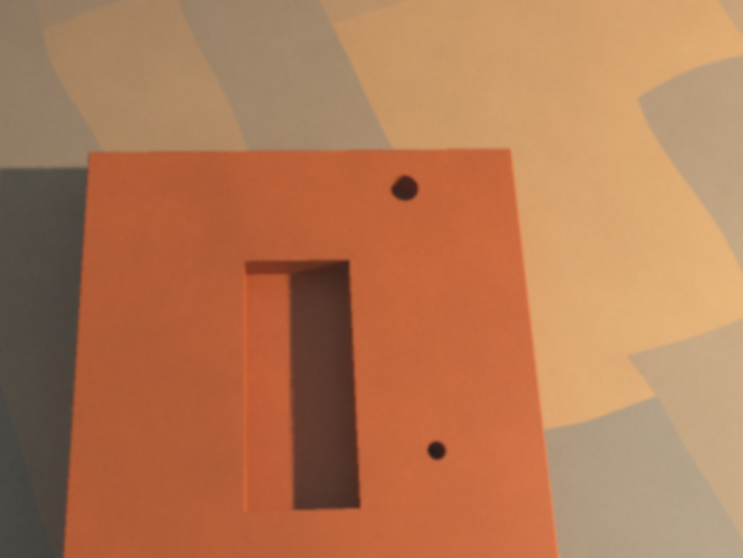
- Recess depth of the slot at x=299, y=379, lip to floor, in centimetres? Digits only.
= 1.4
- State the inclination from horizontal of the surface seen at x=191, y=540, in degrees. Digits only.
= 0
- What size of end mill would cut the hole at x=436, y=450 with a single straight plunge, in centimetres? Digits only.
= 0.6
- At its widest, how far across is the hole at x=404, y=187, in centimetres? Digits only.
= 1.0
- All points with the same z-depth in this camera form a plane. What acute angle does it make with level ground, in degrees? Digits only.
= 21
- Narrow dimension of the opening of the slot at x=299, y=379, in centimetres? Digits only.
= 3.7
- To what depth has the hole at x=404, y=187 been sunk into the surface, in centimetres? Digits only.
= 1.1
